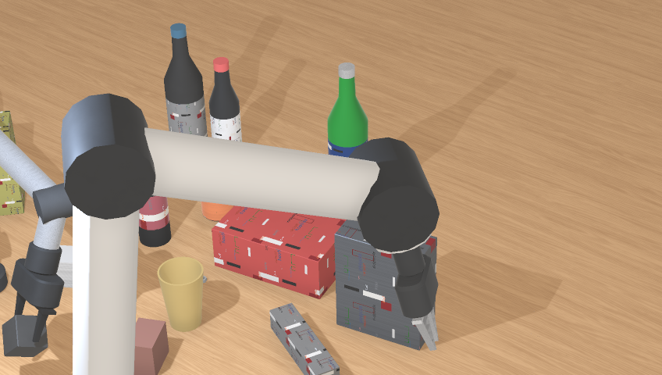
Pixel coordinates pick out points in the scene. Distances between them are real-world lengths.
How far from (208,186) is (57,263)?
20.47 inches

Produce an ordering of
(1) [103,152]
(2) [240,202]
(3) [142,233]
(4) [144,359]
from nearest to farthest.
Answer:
(1) [103,152] → (2) [240,202] → (4) [144,359] → (3) [142,233]

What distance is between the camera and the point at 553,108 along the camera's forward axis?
2.951 metres

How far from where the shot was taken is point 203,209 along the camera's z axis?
2.647 metres

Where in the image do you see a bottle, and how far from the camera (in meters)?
(184, 88), 2.694 meters

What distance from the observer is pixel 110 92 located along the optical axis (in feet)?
9.994

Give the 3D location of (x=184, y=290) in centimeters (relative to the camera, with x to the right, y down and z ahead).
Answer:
(-24.6, 17.2, 232.5)

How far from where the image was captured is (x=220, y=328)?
7.861 feet

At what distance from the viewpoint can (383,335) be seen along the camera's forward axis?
2358mm

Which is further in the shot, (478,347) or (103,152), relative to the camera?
(478,347)

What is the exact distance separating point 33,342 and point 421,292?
65.3 centimetres

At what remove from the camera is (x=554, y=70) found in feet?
10.109

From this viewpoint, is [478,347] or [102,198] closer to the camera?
[102,198]

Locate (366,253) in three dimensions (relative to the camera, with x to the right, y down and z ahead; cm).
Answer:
(5.8, 10.8, 227.3)

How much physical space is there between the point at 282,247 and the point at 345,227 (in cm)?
18.5

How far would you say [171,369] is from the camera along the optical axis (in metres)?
2.313

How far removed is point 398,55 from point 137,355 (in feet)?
3.776

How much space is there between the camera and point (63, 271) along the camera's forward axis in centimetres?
247.6
